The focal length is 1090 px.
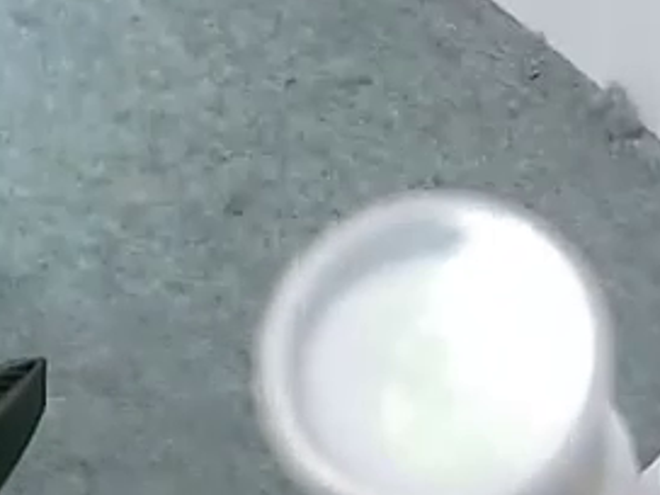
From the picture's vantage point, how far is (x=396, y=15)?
1.838 ft

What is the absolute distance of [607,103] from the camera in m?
0.531

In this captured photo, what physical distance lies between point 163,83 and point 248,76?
3.7cm

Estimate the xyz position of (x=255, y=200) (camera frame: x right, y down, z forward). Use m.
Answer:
(-0.029, -0.018, 0.452)

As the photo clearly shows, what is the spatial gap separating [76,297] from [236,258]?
59mm

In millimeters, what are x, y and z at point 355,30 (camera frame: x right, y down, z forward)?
(13, -103, 548)

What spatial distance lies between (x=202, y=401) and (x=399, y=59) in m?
0.228

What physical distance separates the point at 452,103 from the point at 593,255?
0.353 ft

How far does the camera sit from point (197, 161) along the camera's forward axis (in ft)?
1.523

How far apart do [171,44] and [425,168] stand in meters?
0.127

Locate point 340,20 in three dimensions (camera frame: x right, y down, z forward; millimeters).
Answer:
(7, -108, 552)

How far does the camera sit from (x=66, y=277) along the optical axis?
0.409m

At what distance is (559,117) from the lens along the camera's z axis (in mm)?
520

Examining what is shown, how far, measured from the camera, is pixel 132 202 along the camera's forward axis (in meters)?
0.442

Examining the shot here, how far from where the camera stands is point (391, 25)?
0.554 meters

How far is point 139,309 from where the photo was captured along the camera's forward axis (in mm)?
401

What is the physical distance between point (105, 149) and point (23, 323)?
9.7 cm

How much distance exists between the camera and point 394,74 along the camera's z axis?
528 mm
